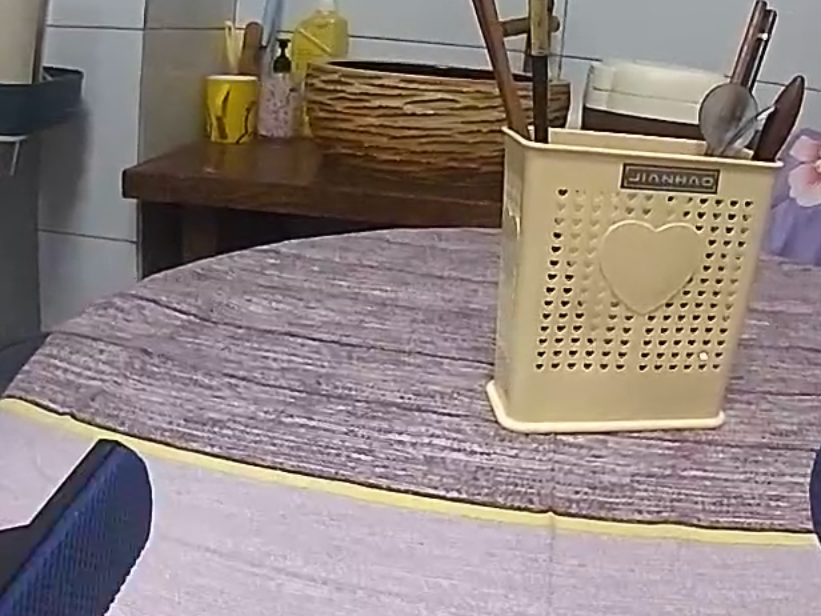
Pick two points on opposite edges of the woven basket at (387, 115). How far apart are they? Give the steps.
Physical span ≈ 13.5 cm
Edge pixels: (403, 170), (407, 64)
Apparent span = sqrt((407 - 403)^2 + (170 - 64)^2) = 106 px
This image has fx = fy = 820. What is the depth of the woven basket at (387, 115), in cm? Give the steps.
Depth = focal length * physical span / apparent span = 820 * 13.5 / 106 = 104.4 cm
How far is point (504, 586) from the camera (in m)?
0.295
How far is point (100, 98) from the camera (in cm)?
104.3
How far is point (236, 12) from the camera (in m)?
1.404
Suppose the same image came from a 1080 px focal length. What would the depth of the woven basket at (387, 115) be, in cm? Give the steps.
Depth = focal length * physical span / apparent span = 1080 * 13.5 / 106 = 137.5 cm
